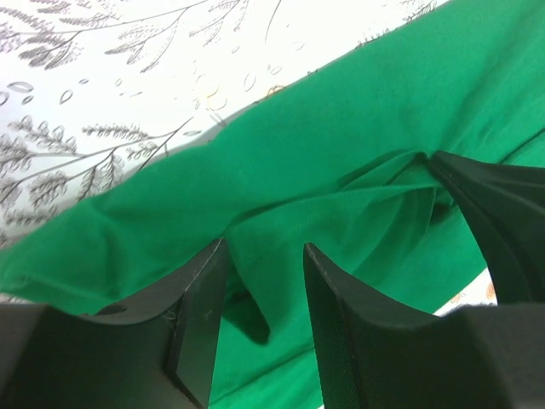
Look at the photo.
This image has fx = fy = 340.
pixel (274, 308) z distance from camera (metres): 0.183
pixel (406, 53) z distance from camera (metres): 0.189
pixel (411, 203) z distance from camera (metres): 0.219
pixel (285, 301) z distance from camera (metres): 0.185
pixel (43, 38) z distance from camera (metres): 0.119
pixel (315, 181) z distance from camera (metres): 0.186
